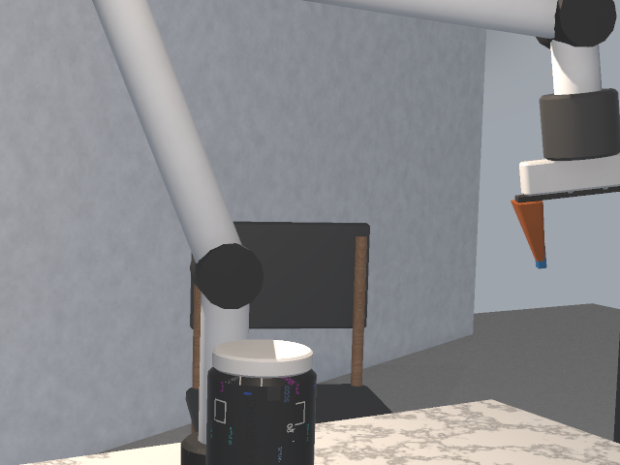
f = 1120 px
**Could you estimate how far the jar located at 261,404 is from the camera?**
about 85.6 cm

**Camera-to-spot at 179,198 range?**
about 97.9 cm

**Can you see whether the spot at 240,375 or the spot at 547,130 is farther from the camera?**
the spot at 547,130

**Which one is less deep in the scene, the spot at 199,438 or the spot at 414,434?**
the spot at 199,438

**Give me the depth of the spot at 169,451.**
about 110.1 cm

